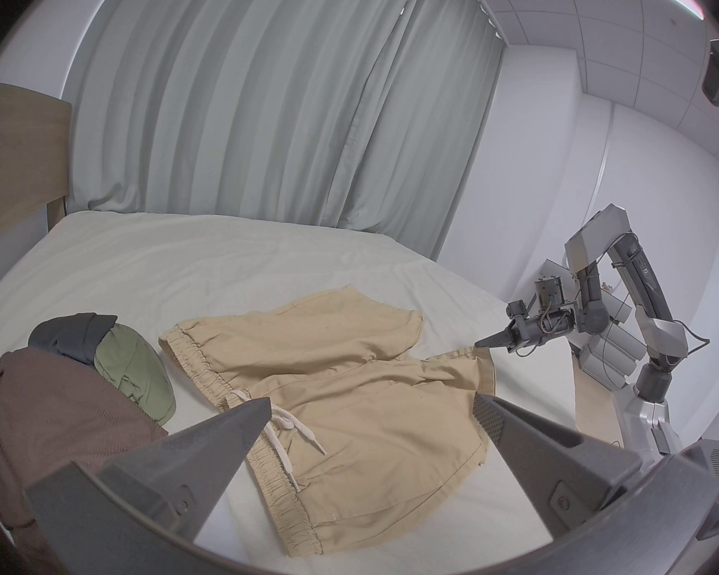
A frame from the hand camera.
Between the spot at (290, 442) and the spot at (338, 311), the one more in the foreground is the spot at (290, 442).
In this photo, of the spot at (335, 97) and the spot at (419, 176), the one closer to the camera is the spot at (335, 97).
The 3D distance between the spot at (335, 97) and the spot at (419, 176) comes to 87.1 cm.
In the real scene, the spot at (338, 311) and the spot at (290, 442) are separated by 30.8 cm, point to point.
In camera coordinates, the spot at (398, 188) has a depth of 151.3 cm.
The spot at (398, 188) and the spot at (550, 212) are 162.8 cm apart.
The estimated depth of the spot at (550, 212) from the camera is 164.9 cm.
